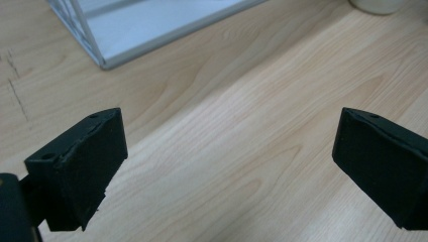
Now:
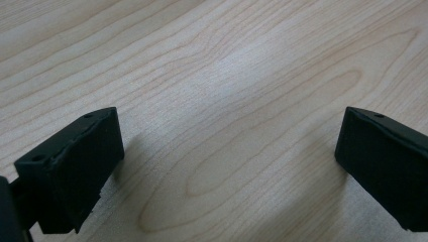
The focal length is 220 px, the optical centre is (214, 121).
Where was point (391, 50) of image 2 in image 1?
[282, 162]
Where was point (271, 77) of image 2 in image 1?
[199, 187]
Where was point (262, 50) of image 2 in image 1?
[195, 166]
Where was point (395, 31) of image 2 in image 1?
[286, 147]
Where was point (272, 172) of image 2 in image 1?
out of view
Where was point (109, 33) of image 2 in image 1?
hidden
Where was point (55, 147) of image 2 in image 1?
on the gripper
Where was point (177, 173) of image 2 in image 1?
out of view
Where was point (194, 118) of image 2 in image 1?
[143, 223]
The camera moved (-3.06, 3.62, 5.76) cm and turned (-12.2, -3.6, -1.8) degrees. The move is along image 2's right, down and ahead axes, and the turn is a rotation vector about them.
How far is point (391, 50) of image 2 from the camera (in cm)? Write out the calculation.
Match in image 1: (282, 162)
Lens distortion: small
Without the rotation = (282, 162) rotated by (12.2, 3.6, 1.8) degrees = (296, 117)
Shift in x = 296 - 391 = -95 px
Pixels from centre = 296 - 214 = 82 px
Depth = (focal length * move right - pixels from centre * move ahead) / shift = (220 * (-3.06) - 82 * 5.76) / (-95) = (-673.2 - 472.32) / (-95) = -1145.52 / (-95) = 12.1 cm
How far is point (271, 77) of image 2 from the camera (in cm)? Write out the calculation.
Match in image 1: (199, 187)
Lens distortion: small
Without the rotation = (199, 187) rotated by (12.2, 3.6, 1.8) degrees = (212, 138)
Shift in y = 138 - 77 = 61 px
Pixels from centre = 138 - 121 = 17 px
Depth = (focal length * move down - pixels from centre * move ahead) / shift = (220 * 3.62 - 17 * 5.76) / 61 = (796.4 - 97.92) / 61 = 698.48 / 61 = 11.5 cm
